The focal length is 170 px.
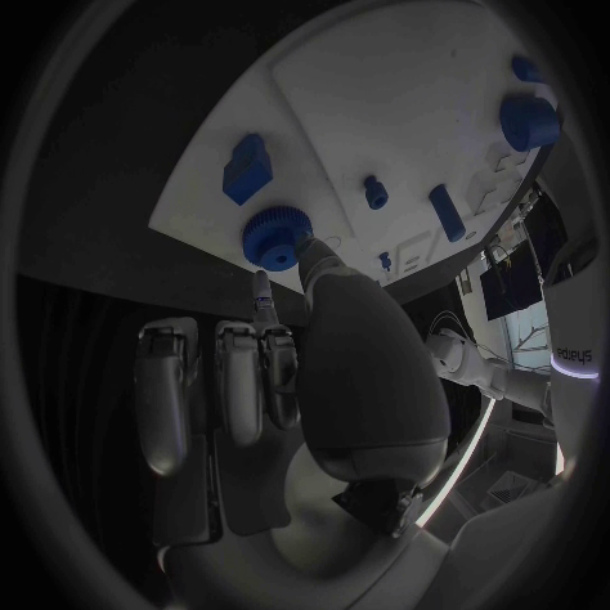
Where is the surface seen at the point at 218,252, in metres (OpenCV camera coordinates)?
(-0.079, -0.038, 0.142)

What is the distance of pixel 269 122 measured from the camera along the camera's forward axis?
6.6 centimetres

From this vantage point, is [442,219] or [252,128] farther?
[442,219]

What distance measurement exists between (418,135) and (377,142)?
2.8 cm

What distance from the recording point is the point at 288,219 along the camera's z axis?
0.117 meters

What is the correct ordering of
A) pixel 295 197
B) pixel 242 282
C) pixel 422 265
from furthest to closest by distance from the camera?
pixel 422 265 > pixel 242 282 > pixel 295 197

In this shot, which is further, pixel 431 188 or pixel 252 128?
pixel 431 188

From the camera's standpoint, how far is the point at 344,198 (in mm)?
107

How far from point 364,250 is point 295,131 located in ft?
0.513

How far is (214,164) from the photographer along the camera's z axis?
0.248 ft

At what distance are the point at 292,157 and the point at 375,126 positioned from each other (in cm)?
4.8

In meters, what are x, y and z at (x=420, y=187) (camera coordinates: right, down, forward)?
(0.090, -0.074, 0.106)

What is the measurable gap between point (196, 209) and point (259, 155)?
6.2 centimetres

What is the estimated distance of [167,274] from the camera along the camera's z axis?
149 mm

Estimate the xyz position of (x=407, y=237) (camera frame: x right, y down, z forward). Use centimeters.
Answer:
(13.6, -7.2, 20.0)

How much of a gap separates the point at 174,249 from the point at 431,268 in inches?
18.91

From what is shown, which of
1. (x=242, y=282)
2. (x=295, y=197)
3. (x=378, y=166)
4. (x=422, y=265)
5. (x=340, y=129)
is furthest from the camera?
(x=422, y=265)

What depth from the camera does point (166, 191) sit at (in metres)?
0.077

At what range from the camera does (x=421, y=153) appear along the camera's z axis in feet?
0.259

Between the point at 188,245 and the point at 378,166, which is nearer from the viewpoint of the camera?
the point at 378,166

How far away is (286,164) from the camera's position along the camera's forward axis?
0.295ft

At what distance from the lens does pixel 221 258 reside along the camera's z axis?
151mm

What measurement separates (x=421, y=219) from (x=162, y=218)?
0.251 m
